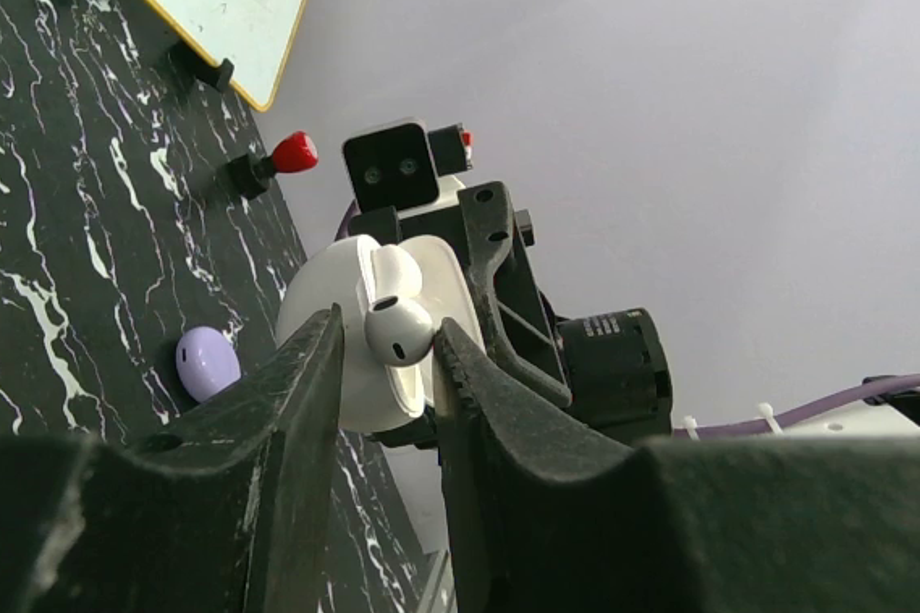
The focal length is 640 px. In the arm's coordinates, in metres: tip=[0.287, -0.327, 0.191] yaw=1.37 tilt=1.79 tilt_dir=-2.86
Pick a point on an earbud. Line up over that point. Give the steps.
Earbud: pixel (396, 325)
Going straight down, the gripper lands at: (383, 330)
Offset right in the picture ~ -0.002 m
Offset up in the picture ~ -0.002 m
Picture right, in the arm's axes = (cos(yaw), sin(yaw)) = (cos(1.37), sin(1.37)) = (0.199, 0.980)
Picture up, in the arm's axes = (-sin(yaw), cos(yaw)) = (-0.980, 0.199)
Move = offset right * picture right + offset up * picture up = -0.002 * (0.199, 0.980) + (-0.002) * (-0.980, 0.199) = (0.002, -0.002) m
Goal = tip + move = (0.287, -0.327) + (0.002, -0.002) = (0.289, -0.329) m
Distance to move = sqrt(0.002**2 + (-0.002)**2) = 0.003 m
Lined up already (within 0.02 m)? 0.003 < 0.02, so yes
